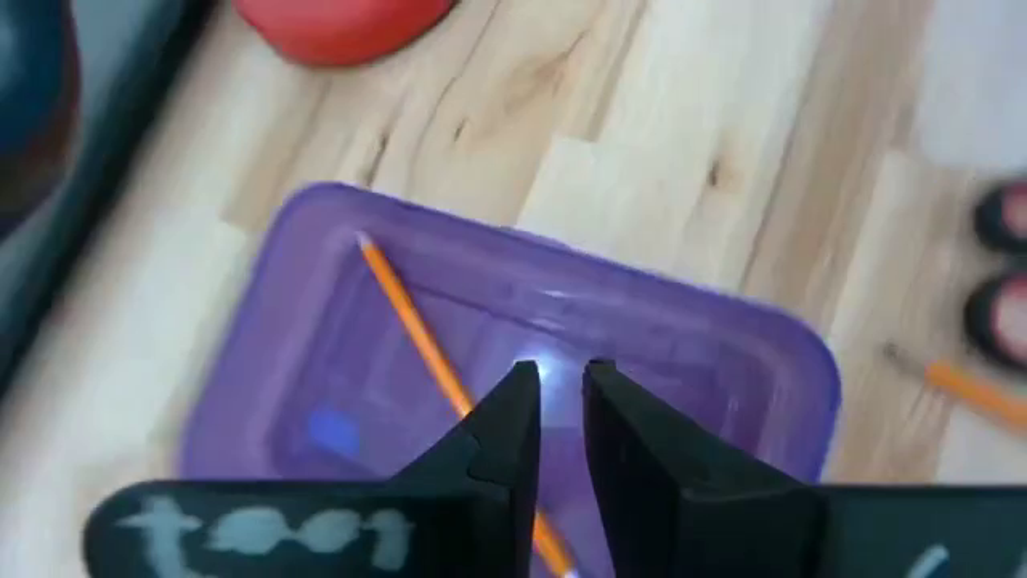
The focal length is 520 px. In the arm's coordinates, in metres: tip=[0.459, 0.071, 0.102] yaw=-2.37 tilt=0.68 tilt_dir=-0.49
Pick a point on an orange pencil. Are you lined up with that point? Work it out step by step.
Orange pencil: pixel (551, 548)
Going straight down, the gripper lands at: (606, 415)
Offset right in the image: about -0.023 m
Offset up in the image: about -0.049 m
Image right, in the arm's axes = (cos(yaw), sin(yaw)) = (cos(-2.37), sin(-2.37)) = (-0.717, -0.697)
Image up, in the arm's axes = (-sin(yaw), cos(yaw)) = (0.697, -0.717)
Move = offset right * image right + offset up * image up = -0.023 * (-0.717, -0.697) + (-0.049) * (0.697, -0.717) = (-0.018, 0.051) m
Goal = tip + move = (0.459, 0.071) + (-0.018, 0.051) = (0.441, 0.122) m
Distance to move = sqrt((-0.018)^2 + 0.051^2) = 0.054 m
Lined up (within 0.02 m)? 0.054 >= 0.02, so no
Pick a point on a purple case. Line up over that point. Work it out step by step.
Purple case: pixel (323, 408)
Going straight down, the gripper lands at: (606, 415)
Offset right in the image: about -0.124 m
Offset up in the image: about 0.005 m
Image right, in the arm's axes = (cos(yaw), sin(yaw)) = (cos(-2.37), sin(-2.37)) = (-0.717, -0.697)
Image up, in the arm's axes = (-sin(yaw), cos(yaw)) = (0.697, -0.717)
Move = offset right * image right + offset up * image up = -0.124 * (-0.717, -0.697) + 0.005 * (0.697, -0.717) = (0.092, 0.083) m
Goal = tip + move = (0.459, 0.071) + (0.092, 0.083) = (0.551, 0.154) m
Distance to move = sqrt(0.092^2 + 0.083^2) = 0.124 m
Lined up before the move (within 0.02 m)? 0.124 >= 0.02, so no
